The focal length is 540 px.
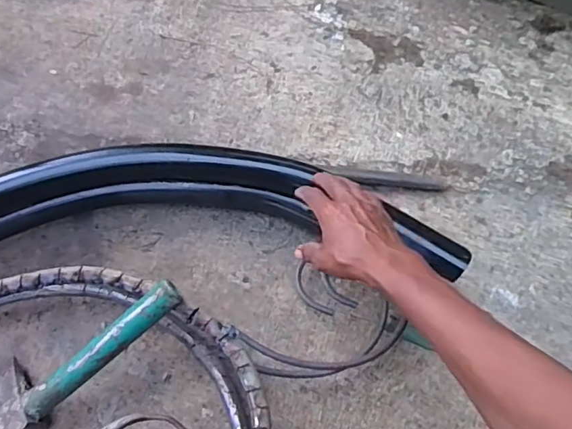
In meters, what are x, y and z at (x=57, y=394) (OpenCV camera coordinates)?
(-0.256, 0.202, 0.571)

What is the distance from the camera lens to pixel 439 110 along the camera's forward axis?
2.827ft

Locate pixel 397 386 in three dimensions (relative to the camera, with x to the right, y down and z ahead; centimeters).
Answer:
(13.6, 21.3, 67.2)

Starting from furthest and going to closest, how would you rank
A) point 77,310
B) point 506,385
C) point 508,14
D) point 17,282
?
point 508,14, point 77,310, point 17,282, point 506,385

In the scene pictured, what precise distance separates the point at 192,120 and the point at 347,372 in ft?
1.401

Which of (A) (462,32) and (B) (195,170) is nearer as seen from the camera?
(B) (195,170)

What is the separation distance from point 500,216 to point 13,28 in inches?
31.67

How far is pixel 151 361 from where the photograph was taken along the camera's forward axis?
648mm

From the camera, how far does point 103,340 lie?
574 millimetres

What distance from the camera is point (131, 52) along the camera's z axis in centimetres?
85.4

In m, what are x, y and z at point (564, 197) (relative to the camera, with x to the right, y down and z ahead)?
(0.394, -0.022, 0.818)

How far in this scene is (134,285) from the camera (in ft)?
2.025

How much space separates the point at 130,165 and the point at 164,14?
0.345 metres

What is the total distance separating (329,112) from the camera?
33.11 inches

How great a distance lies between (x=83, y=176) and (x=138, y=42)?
30.1 centimetres

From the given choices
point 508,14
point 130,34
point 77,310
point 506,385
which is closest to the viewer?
point 506,385

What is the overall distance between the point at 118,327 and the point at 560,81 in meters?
0.769

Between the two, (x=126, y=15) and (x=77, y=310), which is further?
(x=126, y=15)

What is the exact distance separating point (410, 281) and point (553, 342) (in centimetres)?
34.5

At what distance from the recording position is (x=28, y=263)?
68.2 centimetres

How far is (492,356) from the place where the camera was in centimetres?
42.2

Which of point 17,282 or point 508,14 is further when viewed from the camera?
point 508,14

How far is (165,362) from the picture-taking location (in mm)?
650
